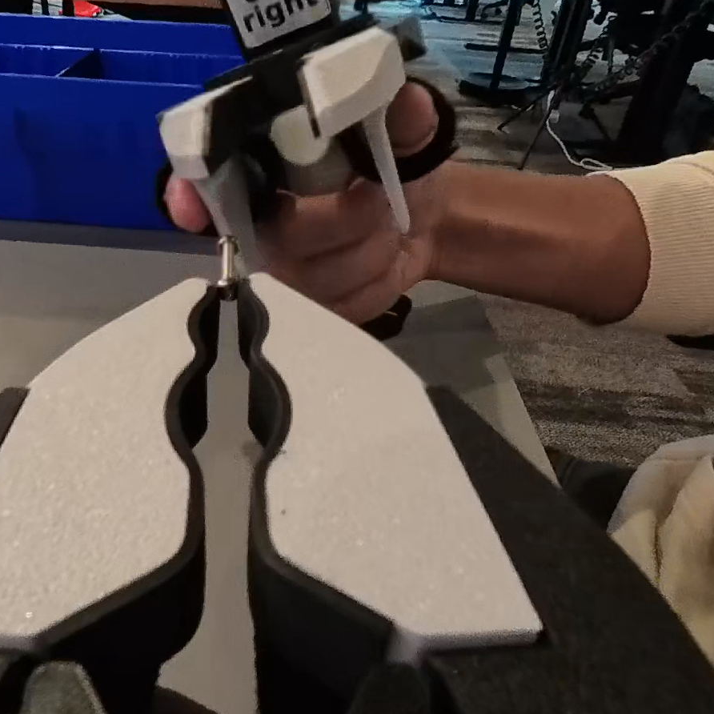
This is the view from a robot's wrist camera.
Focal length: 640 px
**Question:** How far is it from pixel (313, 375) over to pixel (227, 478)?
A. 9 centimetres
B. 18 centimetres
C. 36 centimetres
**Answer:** B

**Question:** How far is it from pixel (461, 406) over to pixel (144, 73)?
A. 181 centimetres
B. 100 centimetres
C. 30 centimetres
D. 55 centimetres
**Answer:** D

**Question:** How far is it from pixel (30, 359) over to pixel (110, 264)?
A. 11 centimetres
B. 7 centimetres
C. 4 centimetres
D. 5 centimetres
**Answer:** A

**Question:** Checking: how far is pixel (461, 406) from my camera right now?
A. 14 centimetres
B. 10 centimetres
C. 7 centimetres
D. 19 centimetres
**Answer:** B

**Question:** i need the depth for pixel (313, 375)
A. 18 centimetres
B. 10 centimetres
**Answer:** B

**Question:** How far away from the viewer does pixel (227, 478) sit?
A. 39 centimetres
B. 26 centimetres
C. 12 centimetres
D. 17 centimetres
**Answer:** B

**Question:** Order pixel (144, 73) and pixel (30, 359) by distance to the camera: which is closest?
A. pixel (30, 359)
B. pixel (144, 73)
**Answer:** A

